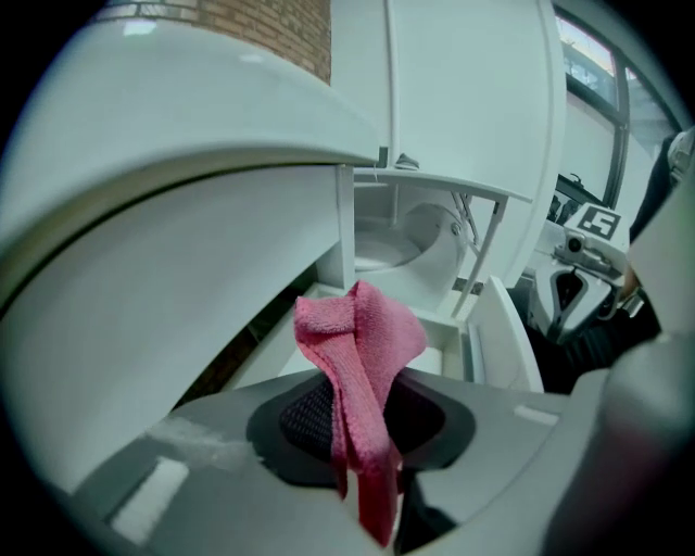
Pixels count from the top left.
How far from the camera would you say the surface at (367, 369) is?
Depth: 8.1 cm.
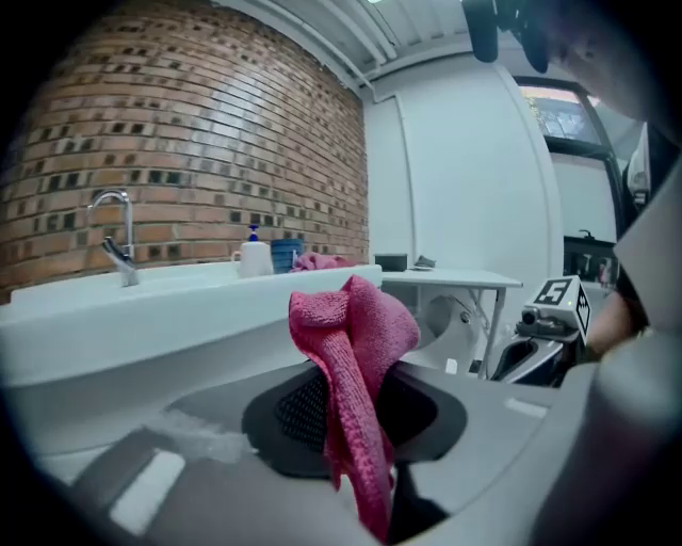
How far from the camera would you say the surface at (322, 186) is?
Depth: 85.3 cm.
